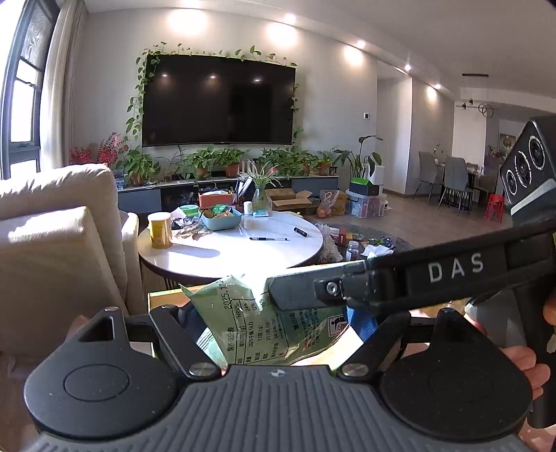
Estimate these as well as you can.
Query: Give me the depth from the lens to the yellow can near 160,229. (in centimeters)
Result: 86.9 cm
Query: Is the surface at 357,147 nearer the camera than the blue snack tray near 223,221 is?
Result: no
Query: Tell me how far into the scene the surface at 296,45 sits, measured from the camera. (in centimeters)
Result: 246.5 cm
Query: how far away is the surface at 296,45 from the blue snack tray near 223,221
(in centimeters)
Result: 259.0 cm
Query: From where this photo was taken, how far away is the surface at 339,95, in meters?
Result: 2.962 m
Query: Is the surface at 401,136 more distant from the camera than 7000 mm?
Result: no
